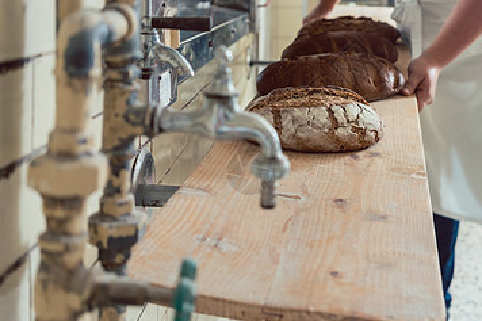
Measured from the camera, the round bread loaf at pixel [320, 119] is 1.99 m away.
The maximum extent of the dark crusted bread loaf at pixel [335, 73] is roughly 0.34 m.
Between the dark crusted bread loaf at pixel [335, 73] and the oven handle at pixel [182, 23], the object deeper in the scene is the dark crusted bread loaf.
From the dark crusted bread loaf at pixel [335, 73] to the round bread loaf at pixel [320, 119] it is 0.40 m.
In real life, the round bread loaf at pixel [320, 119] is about 0.27 m long.
